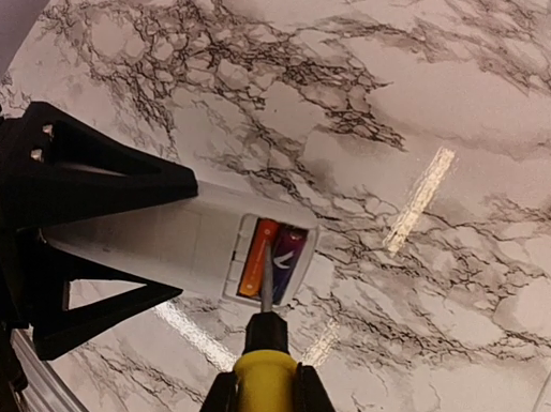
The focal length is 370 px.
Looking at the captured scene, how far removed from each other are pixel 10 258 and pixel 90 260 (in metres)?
0.06

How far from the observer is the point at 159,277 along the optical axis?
164 millimetres

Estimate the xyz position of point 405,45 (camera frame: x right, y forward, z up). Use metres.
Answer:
(0.112, 0.281, 0.135)

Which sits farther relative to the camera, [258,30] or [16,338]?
[16,338]

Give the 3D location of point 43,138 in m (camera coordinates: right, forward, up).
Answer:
(-0.084, 0.114, 0.024)

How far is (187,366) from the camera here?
0.968 ft

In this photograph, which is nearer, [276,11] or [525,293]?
[525,293]

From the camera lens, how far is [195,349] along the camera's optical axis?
295 mm

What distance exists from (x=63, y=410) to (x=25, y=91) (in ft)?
1.37

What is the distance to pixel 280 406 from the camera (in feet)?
0.26

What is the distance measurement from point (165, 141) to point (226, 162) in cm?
6.8

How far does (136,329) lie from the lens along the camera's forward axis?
1.026 feet

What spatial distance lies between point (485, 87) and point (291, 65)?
16.7cm

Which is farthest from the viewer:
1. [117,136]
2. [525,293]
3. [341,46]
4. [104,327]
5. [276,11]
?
[117,136]

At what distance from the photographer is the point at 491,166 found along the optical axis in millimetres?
251

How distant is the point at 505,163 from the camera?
248 mm

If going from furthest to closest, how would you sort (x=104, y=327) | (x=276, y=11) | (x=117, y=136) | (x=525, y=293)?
(x=117, y=136)
(x=276, y=11)
(x=525, y=293)
(x=104, y=327)

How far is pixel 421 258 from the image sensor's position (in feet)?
0.84

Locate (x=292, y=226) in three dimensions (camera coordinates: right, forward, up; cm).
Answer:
(0.7, 15.5, -0.9)

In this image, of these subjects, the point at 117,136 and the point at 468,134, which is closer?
the point at 468,134

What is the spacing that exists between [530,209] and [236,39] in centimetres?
29.6

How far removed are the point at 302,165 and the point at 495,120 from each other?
162mm

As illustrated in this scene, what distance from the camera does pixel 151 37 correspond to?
1.168ft
